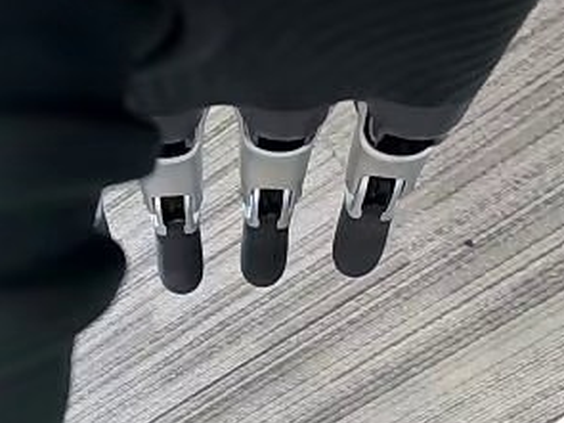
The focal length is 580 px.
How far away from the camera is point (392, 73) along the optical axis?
0.306 feet

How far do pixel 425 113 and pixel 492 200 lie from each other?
0.520 m

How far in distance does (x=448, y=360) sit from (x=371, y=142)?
0.472m

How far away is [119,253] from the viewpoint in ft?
0.216

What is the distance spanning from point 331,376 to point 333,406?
1.26 inches

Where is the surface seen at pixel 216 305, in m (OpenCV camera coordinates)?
(-0.074, 0.107, 0.655)

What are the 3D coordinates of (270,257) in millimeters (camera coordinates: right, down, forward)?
(-4, 17, 211)

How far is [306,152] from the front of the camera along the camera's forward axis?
16.9 cm

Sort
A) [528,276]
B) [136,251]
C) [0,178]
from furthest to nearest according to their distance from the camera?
[136,251], [528,276], [0,178]

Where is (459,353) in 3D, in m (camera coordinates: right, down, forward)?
(0.174, 0.140, 0.571)

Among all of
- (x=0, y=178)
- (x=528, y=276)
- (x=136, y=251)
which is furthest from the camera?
(x=136, y=251)

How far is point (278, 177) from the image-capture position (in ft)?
0.569

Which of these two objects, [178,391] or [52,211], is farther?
[178,391]

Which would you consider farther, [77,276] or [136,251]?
[136,251]

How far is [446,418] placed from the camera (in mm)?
554

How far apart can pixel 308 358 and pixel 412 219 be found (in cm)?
18.2

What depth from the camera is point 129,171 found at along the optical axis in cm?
6.3

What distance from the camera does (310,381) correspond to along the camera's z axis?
597 mm

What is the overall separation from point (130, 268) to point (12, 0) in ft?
2.253

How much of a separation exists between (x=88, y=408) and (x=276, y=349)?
0.243 meters

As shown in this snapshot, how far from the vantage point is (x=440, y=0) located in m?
0.080

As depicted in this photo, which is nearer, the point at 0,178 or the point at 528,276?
the point at 0,178

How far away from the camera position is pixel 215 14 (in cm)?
6.7
